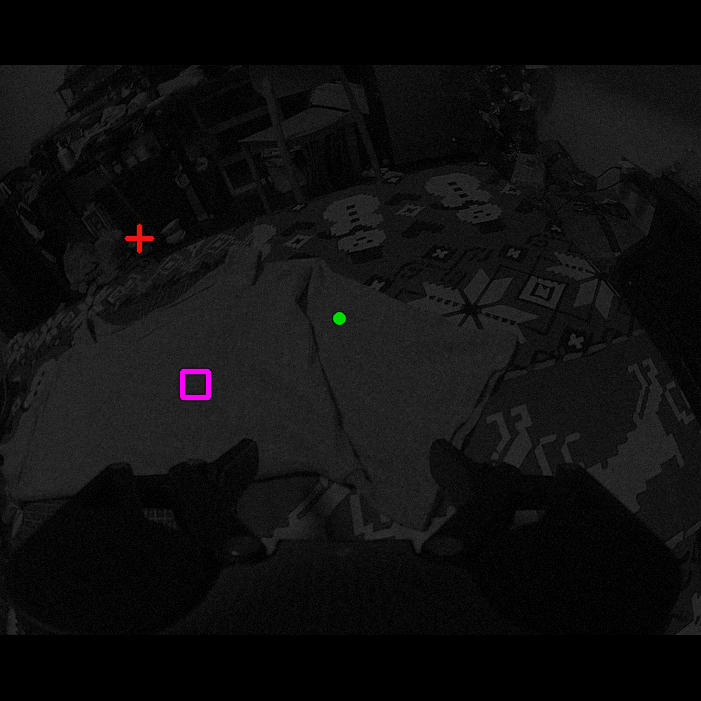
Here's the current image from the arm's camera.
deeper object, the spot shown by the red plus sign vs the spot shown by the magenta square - The spot shown by the red plus sign.
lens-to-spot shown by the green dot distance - 268 mm.
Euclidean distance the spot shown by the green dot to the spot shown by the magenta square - 127 mm.
